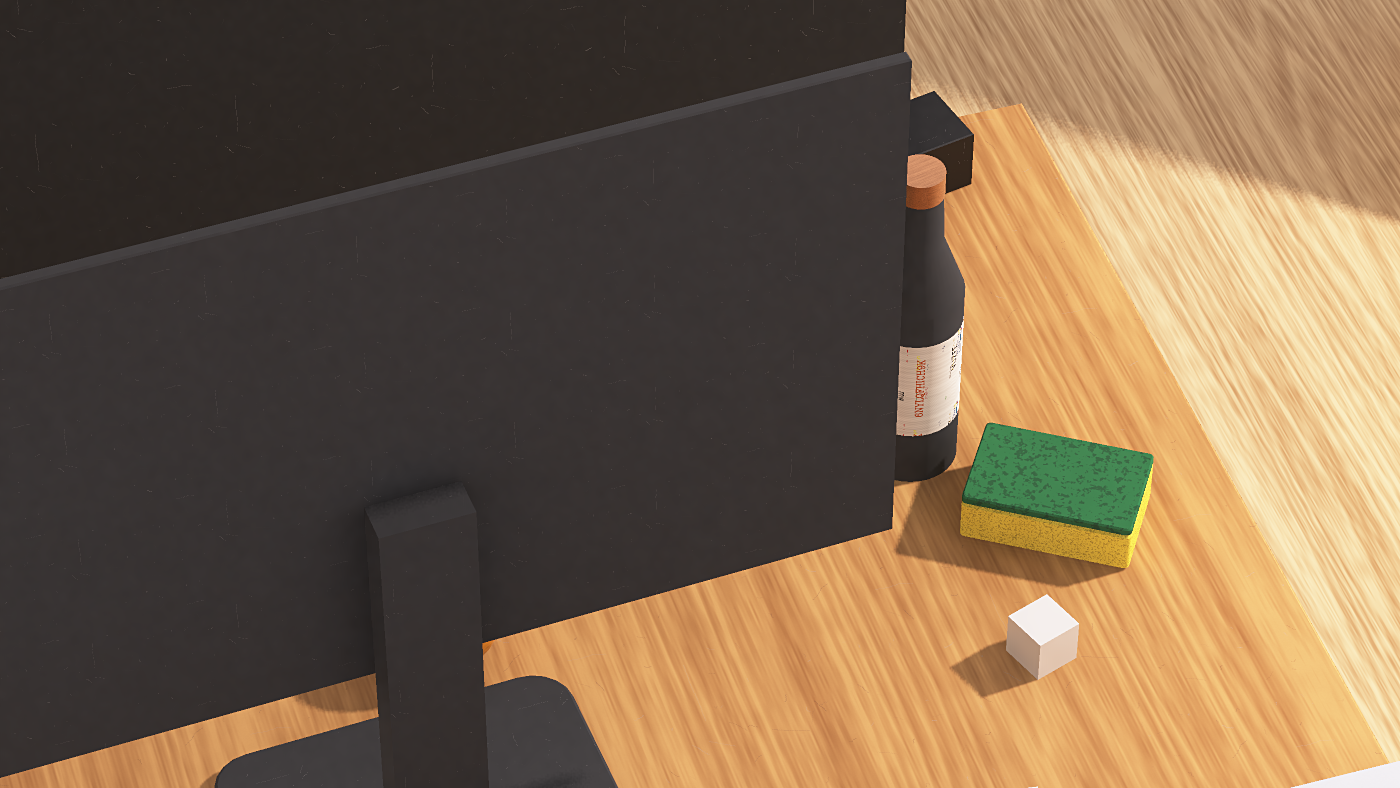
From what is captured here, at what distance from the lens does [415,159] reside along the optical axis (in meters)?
3.408

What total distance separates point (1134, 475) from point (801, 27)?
0.659 m

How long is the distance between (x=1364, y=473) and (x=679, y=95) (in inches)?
32.30

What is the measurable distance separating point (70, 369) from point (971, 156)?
895 mm

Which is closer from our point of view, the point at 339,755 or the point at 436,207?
the point at 436,207

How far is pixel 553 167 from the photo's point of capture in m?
2.415

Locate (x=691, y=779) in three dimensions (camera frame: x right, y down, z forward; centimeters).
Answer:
(-0.5, 22.5, 276.1)

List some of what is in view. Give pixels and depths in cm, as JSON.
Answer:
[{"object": "bottle", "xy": [928, 331], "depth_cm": 284.7}, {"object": "sponge", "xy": [1056, 495], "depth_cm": 287.8}]

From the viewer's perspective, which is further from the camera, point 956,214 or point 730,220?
point 956,214

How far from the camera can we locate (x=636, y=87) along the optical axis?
3.426 m

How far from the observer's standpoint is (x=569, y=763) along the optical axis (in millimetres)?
2756

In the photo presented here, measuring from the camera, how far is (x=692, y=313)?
8.281 ft

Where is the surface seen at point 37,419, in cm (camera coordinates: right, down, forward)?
(-33.6, 1.3, 240.0)

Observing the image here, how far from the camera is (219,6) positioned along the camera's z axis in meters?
3.256

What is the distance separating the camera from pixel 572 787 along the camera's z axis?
9.000ft

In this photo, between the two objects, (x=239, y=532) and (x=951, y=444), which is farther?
(x=951, y=444)

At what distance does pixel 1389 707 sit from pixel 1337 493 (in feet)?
0.787

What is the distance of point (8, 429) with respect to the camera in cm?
239.7
